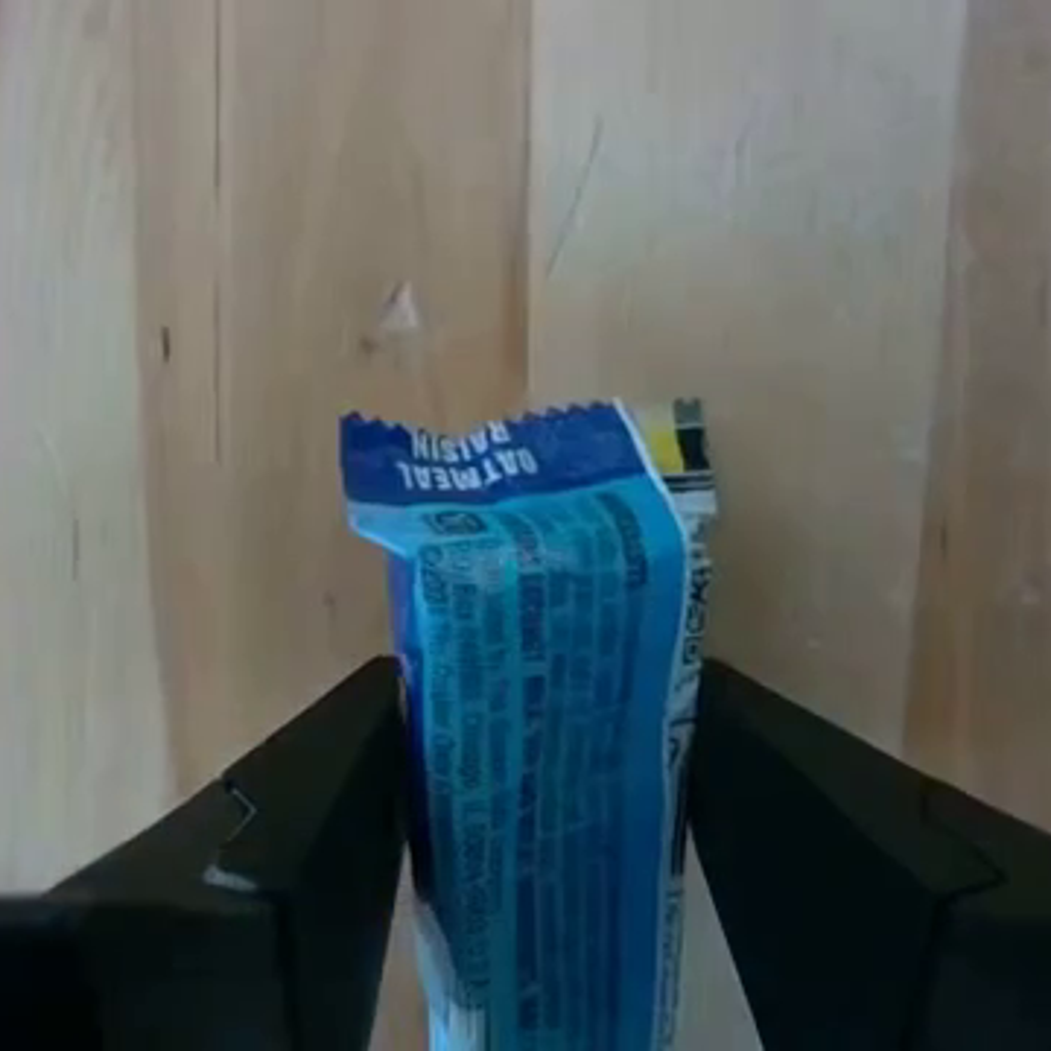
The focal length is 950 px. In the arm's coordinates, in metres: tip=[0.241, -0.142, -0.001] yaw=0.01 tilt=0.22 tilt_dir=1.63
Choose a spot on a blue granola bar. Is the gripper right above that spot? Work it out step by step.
Blue granola bar: pixel (538, 702)
Where the gripper would land: (548, 699)
Gap right in the image ≈ -0.002 m
Gap up in the image ≈ 0.007 m
Image right, in the arm's axes = (cos(yaw), sin(yaw)) = (cos(0.01), sin(0.01)) = (1.000, 0.010)
Image up, in the arm's axes = (-sin(yaw), cos(yaw)) = (-0.010, 1.000)
Move = gap right * image right + gap up * image up = -0.002 * (1.000, 0.010) + 0.007 * (-0.010, 1.000) = (-0.002, 0.007) m
New position = tip + move = (0.241, -0.142) + (-0.002, 0.007) = (0.239, -0.135) m
Distance to move = sqrt((-0.002)^2 + 0.007^2) = 0.007 m
Lined up (within 0.02 m)? 0.007 < 0.02, so yes
